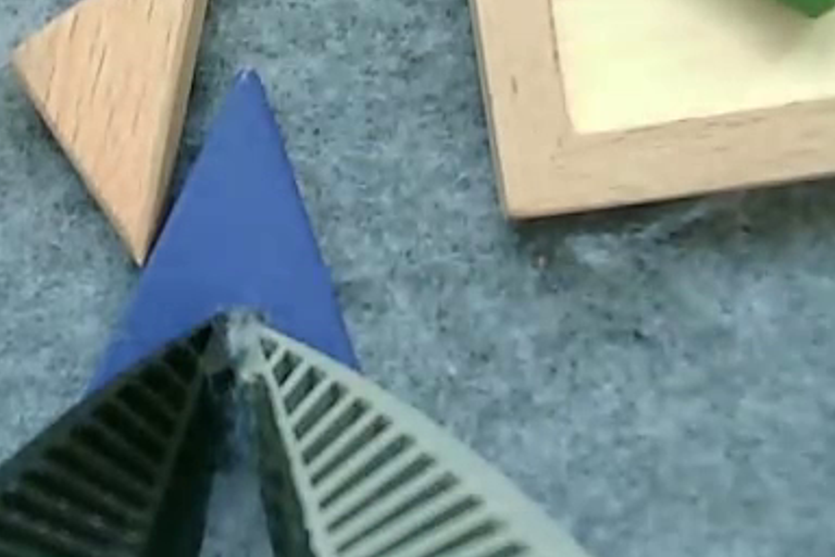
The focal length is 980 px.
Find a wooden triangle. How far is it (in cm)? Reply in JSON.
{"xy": [125, 88], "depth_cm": 13.1}
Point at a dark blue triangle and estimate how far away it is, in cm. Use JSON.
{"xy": [240, 223], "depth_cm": 12.9}
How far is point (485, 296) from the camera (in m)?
0.13
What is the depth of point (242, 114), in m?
0.13
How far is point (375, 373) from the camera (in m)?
0.13
